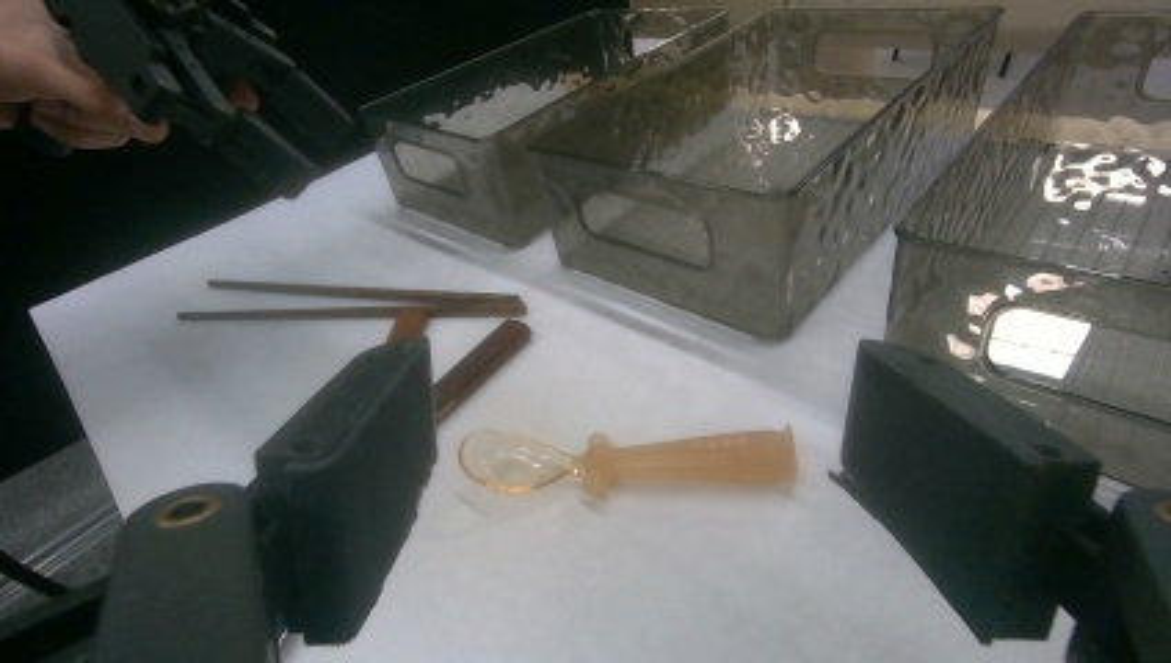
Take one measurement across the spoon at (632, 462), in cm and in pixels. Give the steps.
Physical size ≈ 13.5 cm
Opposite edges: (462, 464), (794, 461)
Size in pixels = sqrt((794 - 462)^2 + (464 - 461)^2) = 332 px
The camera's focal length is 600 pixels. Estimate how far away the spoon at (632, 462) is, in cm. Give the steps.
Depth = focal length * physical size / size in pixels = 600 * 13.5 / 332 = 24.4 cm
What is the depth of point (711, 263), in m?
0.275
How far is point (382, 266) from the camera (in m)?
0.406
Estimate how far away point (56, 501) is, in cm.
119.9
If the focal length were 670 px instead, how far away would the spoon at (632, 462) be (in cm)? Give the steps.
Depth = focal length * physical size / size in pixels = 670 * 13.5 / 332 = 27.2 cm
